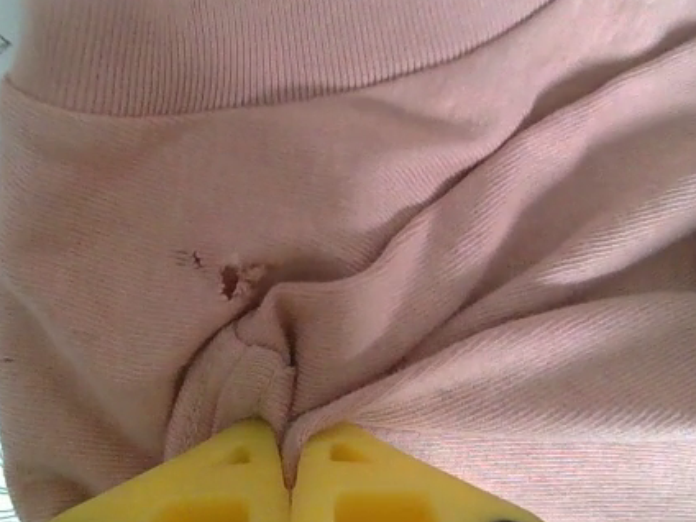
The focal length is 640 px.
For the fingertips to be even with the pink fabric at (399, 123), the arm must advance 1.1 inches.
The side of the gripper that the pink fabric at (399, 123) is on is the right.
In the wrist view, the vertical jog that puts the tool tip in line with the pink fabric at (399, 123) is 1.6 inches up.
